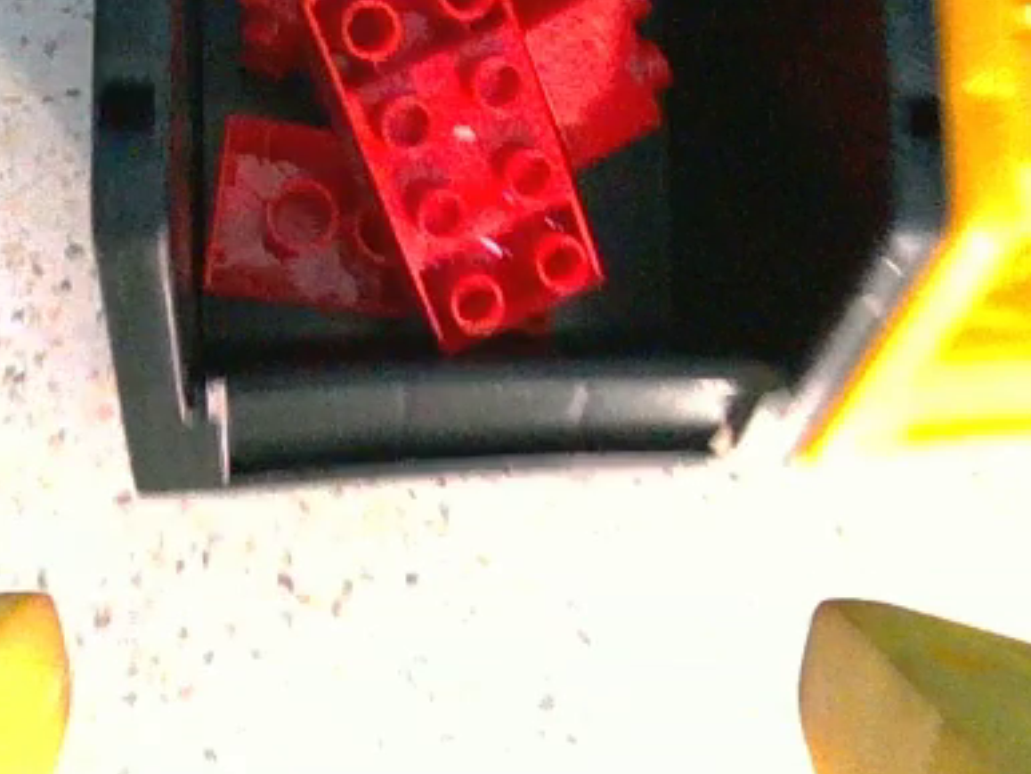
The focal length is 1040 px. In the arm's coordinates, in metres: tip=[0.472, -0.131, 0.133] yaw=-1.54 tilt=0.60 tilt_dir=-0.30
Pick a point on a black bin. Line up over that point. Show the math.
Black bin: pixel (150, 169)
Spot straight below the gripper: (304, 493)
Offset right in the picture ~ -0.027 m
Offset up in the picture ~ 0.050 m
Picture right, in the arm's axes = (cos(yaw), sin(yaw)) = (cos(-1.54), sin(-1.54)) = (0.031, -1.000)
Picture up, in the arm's axes = (-sin(yaw), cos(yaw)) = (1.000, 0.031)
Move = offset right * picture right + offset up * picture up = -0.027 * (0.031, -1.000) + 0.050 * (1.000, 0.031) = (0.049, 0.029) m
Goal = tip + move = (0.472, -0.131) + (0.049, 0.029) = (0.521, -0.102) m
Length of the move = sqrt(0.049**2 + 0.029**2) = 0.057 m
Already lined up (within 0.02 m)? 0.057 >= 0.02, so no
